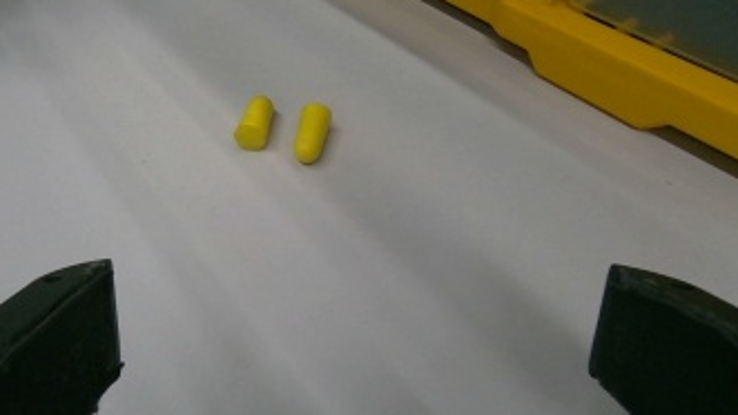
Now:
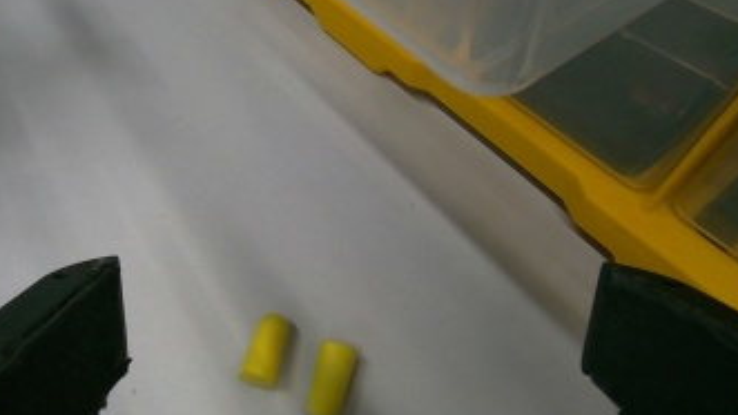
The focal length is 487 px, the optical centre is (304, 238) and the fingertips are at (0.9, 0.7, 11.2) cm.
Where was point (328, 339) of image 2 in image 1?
[308, 103]
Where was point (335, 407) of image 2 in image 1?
[316, 147]
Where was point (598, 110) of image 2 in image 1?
out of view
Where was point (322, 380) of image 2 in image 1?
[306, 127]
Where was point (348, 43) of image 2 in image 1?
out of view
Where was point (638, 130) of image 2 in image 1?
out of view
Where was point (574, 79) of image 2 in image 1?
out of view
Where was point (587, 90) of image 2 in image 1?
out of view
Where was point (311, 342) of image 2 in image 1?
[291, 114]
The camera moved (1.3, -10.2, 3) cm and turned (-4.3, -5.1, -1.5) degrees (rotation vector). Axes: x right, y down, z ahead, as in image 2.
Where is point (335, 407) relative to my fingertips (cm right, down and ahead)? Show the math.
In image 1: (316, 147)
Lens distortion: small
Corrected for the turn = (316, 147) rotated by (4.3, 5.1, 1.5) degrees = (363, 109)
Shift in y = 109 - 407 = -298 px
Pixels from centre = 109 - 238 = -129 px
Depth = (focal length × move down - pixels from centre × move ahead) / shift = (487 × (-10.2) - (-129) × 3) / (-298) = (-4967.4 - (-387)) / (-298) = -4580.4 / (-298) = 15.4 cm
Right of the camera = (x - centre x) × depth / focal length = (335 - 304) × 15.4 / 487 = 1.0 cm
Down from the camera = (y - centre y) × depth / focal length = (407 - 238) × 15.4 / 487 = 5.3 cm
From the fingertips = (right, down, depth) - fingertips = (1.0, 5.3, 15.4) - (0.9, 0.7, 11.2) = (0.1, 4.6, 4.2) cm
If I closed now, would that point be between the fingertips? no
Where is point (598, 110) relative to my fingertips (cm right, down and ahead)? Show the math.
In image 1: out of view, so can't triangulate
Depth by eye ≈ 15.9 cm
Right of the camera = (x - centre x) × depth / focal length = (598 - 304) × 15.9 / 487 = 9.6 cm
Down from the camera = (y - centre y) × depth / focal length = (110 - 238) × 15.9 / 487 = -4.2 cm
From the fingertips = (right, down, depth) - fingertips = (9.6, -4.2, 15.9) - (0.9, 0.7, 11.2) = (8.7, -4.9, 4.7) cm
If I closed now, would that point be between the fingertips? no
